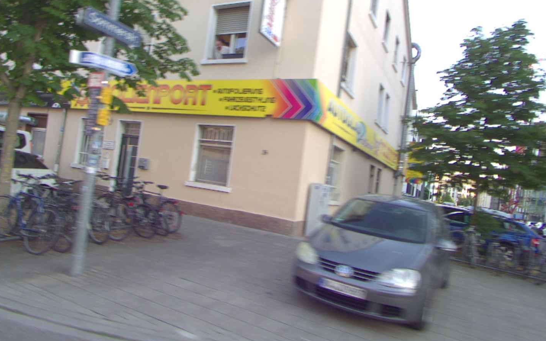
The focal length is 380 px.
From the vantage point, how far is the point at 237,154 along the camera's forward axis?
10.7 metres

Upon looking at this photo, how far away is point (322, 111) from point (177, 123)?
4580mm

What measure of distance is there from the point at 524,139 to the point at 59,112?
1577cm

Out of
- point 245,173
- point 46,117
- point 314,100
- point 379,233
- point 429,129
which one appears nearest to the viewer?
point 379,233

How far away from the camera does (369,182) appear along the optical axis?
1753cm

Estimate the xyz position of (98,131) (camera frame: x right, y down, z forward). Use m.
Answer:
(-2.29, -0.49, 4.93)

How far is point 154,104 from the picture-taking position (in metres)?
12.1

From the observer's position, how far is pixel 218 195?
10.8 m

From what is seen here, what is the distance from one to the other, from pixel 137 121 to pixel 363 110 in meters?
8.26

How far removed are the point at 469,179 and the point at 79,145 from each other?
1414cm

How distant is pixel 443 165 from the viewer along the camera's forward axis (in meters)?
11.3

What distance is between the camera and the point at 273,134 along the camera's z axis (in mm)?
10189

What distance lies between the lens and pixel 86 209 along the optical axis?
15.7ft

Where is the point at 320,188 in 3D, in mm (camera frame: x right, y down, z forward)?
(1264, 456, 10061)

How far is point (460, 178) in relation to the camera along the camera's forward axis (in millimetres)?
13127

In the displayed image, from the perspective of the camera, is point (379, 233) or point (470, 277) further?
point (470, 277)

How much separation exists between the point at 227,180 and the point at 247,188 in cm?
70

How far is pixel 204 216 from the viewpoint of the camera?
10892mm

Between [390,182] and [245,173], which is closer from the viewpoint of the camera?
[245,173]

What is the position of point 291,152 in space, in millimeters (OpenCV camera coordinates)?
(484, -456, 9899)

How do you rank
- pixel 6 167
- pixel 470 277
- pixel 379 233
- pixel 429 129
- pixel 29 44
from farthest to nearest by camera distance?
pixel 429 129
pixel 470 277
pixel 6 167
pixel 29 44
pixel 379 233

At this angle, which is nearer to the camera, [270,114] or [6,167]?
[6,167]

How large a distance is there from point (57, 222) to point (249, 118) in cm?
591
